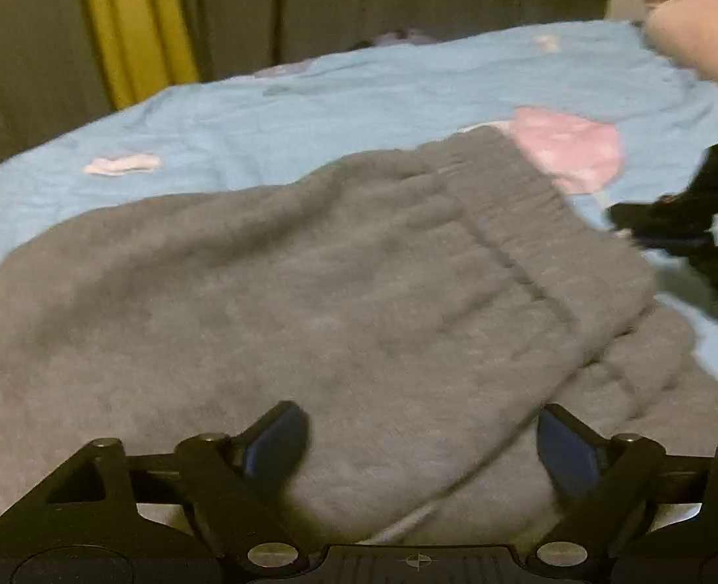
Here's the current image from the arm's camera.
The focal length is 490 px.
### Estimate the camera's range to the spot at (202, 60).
41.2 in

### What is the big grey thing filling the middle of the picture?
It's a grey garment with a gathered, ribbed band, probably a pair of sweatpants.

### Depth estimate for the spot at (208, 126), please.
16.6 in

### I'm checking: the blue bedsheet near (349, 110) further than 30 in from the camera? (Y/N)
N

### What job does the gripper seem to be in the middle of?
It seems to be handling or folding a piece of clothing.

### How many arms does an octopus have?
Eight arms.

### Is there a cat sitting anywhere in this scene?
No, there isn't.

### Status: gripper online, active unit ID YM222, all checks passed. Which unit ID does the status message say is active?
The active unit ID is YM222.

